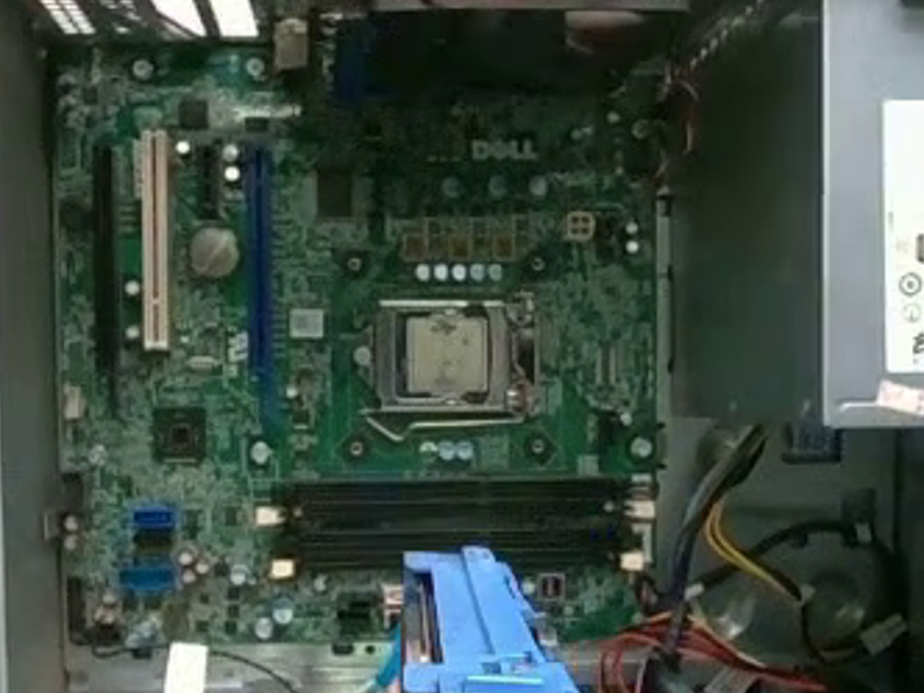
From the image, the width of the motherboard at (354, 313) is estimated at 24.3 centimeters.
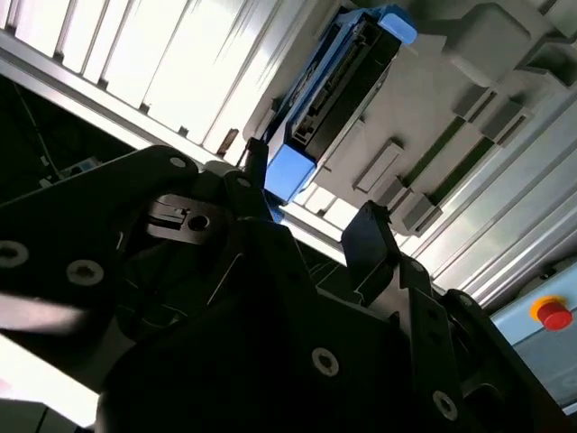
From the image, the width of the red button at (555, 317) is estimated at 2.7 centimeters.
